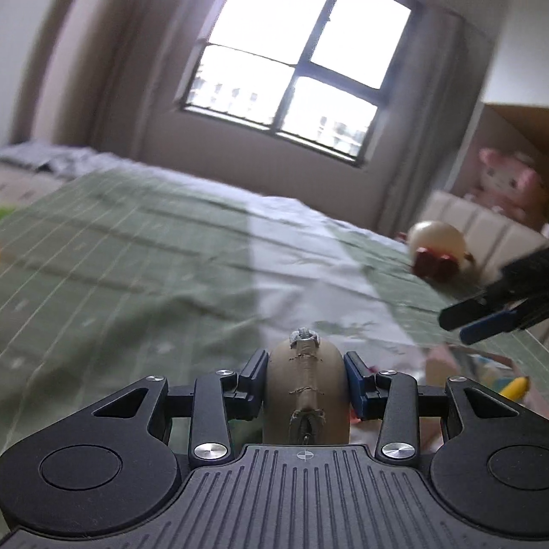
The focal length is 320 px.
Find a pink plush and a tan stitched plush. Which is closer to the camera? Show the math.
Pink plush: pixel (506, 185), depth: about 126.3 cm
Tan stitched plush: pixel (305, 396), depth: about 10.4 cm
Compare the depths: 10.4 < 126.3
Answer: tan stitched plush
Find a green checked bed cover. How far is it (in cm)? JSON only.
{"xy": [89, 277], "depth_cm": 37.9}
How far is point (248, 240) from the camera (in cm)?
76.0
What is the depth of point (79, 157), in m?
0.914
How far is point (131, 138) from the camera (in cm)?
168.9
